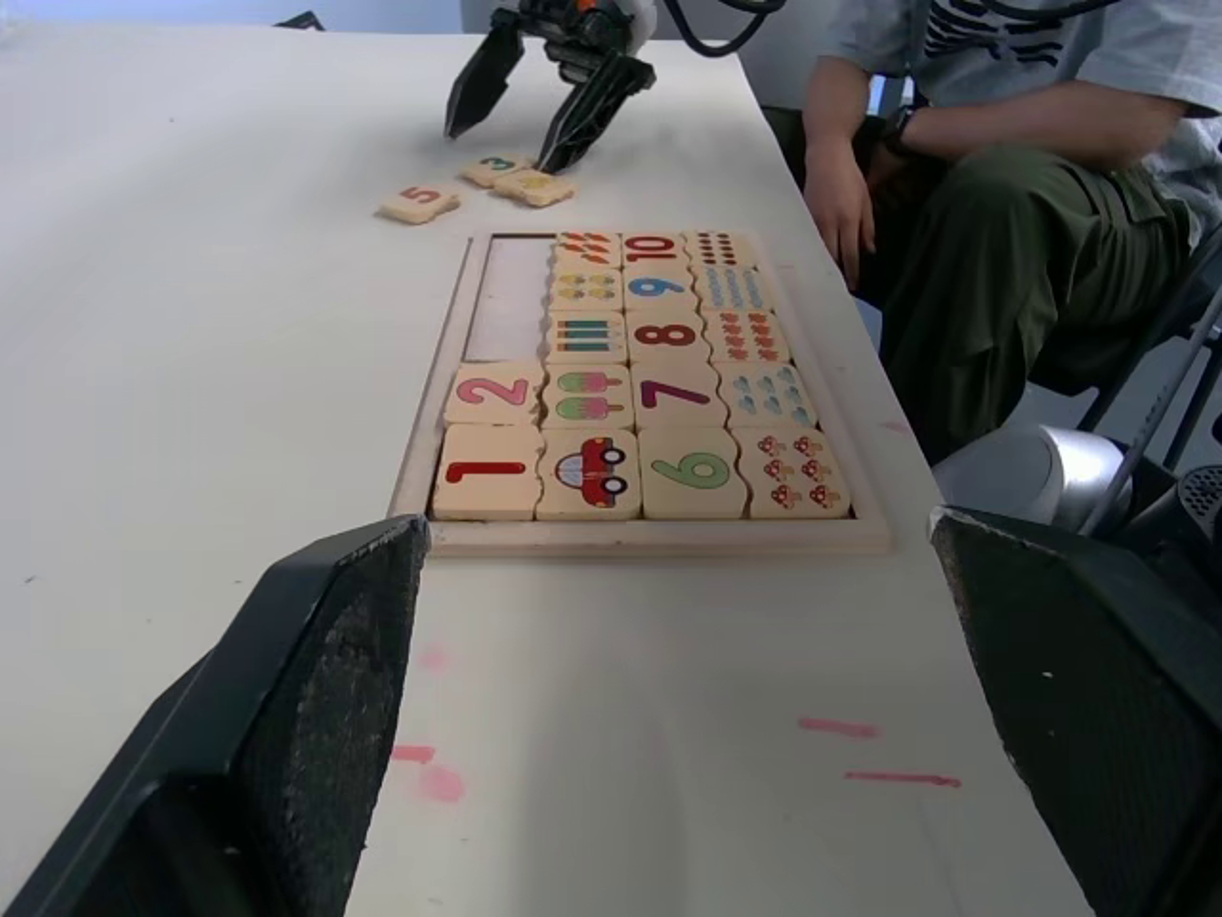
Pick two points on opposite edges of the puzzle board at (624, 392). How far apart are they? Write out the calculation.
Actual span ≈ 13.5 cm
Edge pixels: (424, 392), (831, 392)
Span in pixels = 831 - 424 = 407 px
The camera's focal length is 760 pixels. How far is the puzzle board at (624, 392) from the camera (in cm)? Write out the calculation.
Depth = focal length * actual span / span in pixels = 760 * 13.5 / 407 = 25.2 cm
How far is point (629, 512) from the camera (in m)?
0.20
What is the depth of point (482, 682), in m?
0.17
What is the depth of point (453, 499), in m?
0.20
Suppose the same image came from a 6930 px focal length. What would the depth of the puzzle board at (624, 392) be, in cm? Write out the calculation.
Depth = focal length * actual span / span in pixels = 6930 * 13.5 / 407 = 229.9 cm
